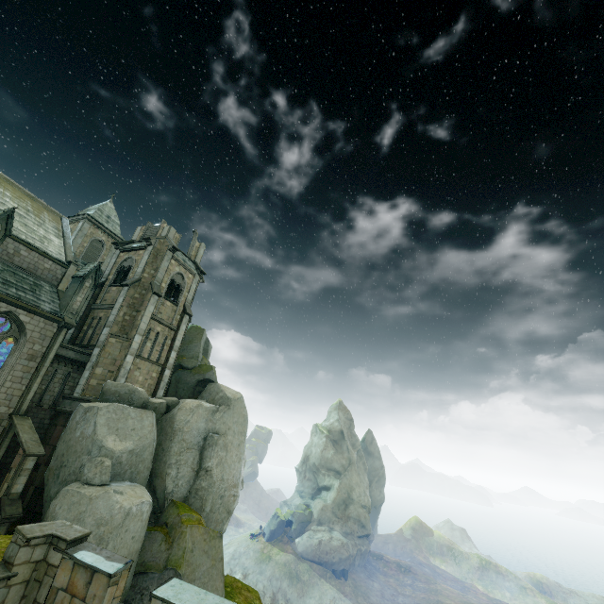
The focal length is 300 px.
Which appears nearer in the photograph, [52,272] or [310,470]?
[52,272]

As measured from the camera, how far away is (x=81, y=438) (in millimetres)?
18266

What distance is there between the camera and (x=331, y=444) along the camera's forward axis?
66.2m

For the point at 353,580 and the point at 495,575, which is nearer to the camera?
the point at 353,580

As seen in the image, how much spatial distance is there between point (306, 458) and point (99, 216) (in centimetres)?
6055

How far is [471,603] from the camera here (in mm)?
49094

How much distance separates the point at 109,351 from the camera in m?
23.1

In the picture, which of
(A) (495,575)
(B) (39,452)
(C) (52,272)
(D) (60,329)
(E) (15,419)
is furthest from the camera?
(A) (495,575)

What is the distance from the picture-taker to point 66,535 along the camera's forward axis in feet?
28.8

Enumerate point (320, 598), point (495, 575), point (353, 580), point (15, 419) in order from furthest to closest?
point (495, 575), point (353, 580), point (320, 598), point (15, 419)

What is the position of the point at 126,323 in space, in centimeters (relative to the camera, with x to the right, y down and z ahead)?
(-1423, 173, 2455)

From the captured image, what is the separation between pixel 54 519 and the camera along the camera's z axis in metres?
15.2

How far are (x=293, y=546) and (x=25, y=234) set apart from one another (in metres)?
57.5

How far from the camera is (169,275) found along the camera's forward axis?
27938 millimetres

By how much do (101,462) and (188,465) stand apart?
20.9 ft

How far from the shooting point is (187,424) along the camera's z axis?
2236 cm

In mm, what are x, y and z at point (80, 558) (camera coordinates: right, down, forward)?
(-6057, 7013, 8266)

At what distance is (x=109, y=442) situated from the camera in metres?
18.3

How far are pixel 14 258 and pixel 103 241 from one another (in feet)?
58.9

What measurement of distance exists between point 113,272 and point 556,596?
99853 millimetres

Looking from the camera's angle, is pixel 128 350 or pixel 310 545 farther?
pixel 310 545

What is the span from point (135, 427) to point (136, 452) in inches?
61.7

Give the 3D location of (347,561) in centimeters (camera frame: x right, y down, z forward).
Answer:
(747, 4230, 4931)
